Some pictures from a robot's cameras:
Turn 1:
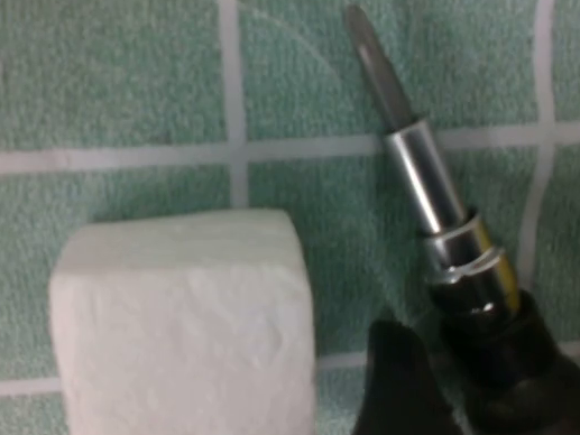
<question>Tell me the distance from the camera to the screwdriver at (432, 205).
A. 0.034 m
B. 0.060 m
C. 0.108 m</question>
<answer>C.</answer>
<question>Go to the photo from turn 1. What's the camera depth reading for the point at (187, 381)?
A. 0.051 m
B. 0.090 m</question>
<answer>B.</answer>
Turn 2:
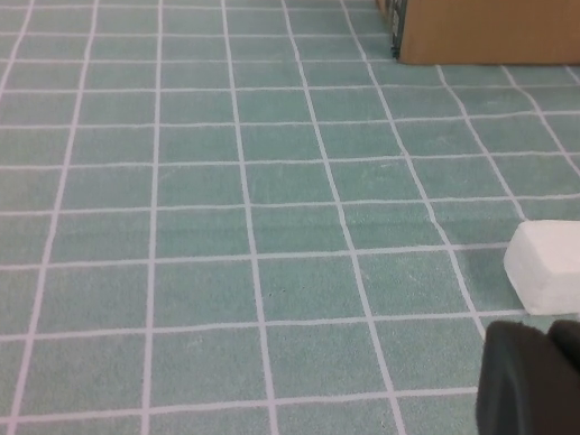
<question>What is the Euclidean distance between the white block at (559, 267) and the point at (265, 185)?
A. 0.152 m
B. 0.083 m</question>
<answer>A.</answer>
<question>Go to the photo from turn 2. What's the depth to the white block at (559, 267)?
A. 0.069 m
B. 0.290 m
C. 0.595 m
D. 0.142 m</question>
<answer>B.</answer>
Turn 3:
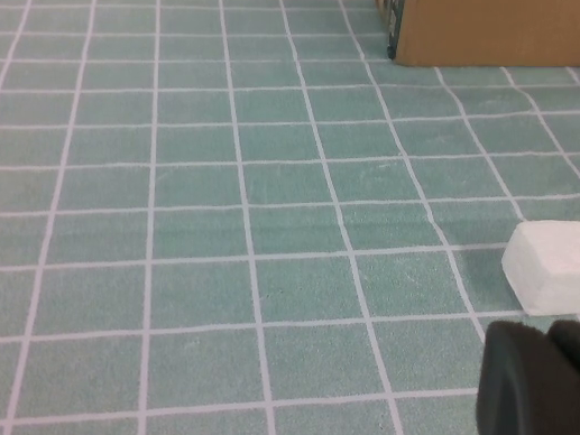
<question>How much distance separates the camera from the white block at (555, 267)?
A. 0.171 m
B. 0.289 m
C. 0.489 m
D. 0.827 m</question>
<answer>B.</answer>
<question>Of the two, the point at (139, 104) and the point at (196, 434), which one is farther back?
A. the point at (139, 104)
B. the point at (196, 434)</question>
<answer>A.</answer>
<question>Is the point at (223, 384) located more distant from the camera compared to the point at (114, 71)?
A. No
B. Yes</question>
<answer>A.</answer>
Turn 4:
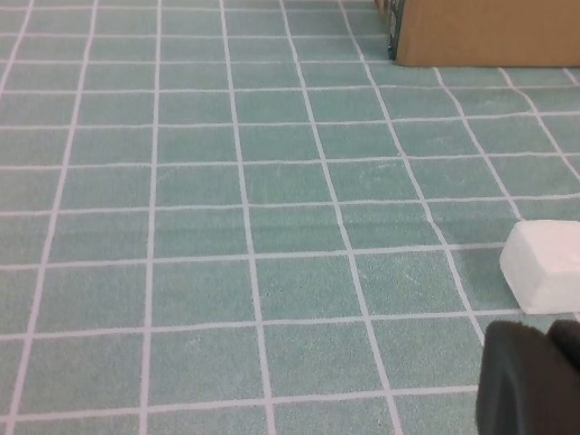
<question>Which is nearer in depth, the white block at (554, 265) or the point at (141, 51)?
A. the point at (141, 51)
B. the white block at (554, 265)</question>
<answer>B.</answer>
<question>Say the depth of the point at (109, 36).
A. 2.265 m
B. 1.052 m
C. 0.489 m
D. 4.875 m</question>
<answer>C.</answer>
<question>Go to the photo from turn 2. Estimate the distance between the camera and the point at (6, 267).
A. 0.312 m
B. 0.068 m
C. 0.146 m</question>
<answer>A.</answer>
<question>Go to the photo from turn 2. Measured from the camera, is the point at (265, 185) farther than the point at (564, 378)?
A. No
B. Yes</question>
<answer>B.</answer>
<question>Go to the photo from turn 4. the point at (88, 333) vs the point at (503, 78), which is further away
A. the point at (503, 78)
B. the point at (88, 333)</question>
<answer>A.</answer>
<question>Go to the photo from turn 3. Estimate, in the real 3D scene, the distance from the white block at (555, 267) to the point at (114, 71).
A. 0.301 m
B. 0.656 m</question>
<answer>A.</answer>
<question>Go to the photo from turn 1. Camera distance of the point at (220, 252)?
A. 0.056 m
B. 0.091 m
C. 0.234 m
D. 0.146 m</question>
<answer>B.</answer>
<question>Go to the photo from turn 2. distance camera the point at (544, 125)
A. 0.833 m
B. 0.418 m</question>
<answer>B.</answer>
